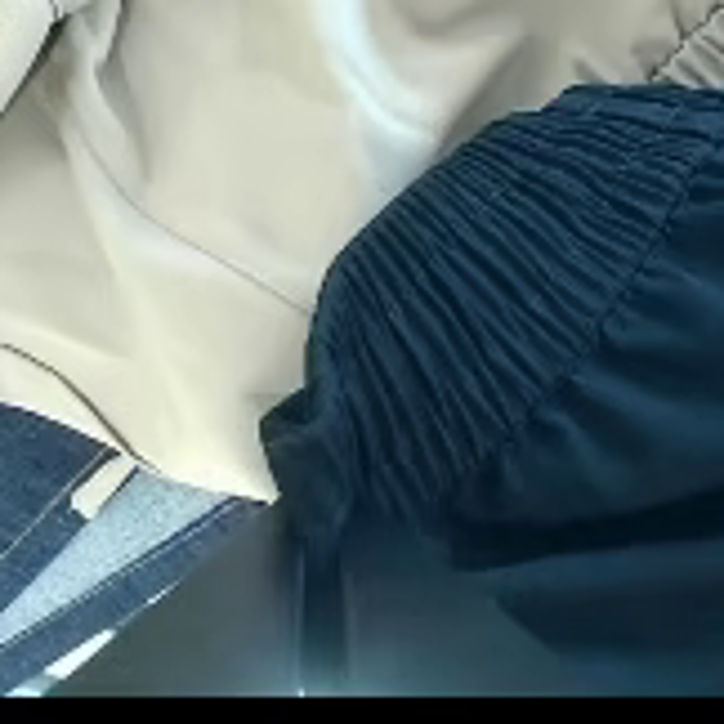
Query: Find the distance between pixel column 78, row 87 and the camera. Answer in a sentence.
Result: Pixel column 78, row 87 has a depth from the camera of 0.309 m.
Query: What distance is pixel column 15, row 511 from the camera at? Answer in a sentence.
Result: The range from the camera to pixel column 15, row 511 is 0.396 m.
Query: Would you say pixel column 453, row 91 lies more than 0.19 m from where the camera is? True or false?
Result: True
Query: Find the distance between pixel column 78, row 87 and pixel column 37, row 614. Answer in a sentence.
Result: A straight line from pixel column 78, row 87 to pixel column 37, row 614 would be 0.202 m long.
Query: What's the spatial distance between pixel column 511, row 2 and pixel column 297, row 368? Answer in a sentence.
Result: Between pixel column 511, row 2 and pixel column 297, row 368, the distance is 0.136 m.
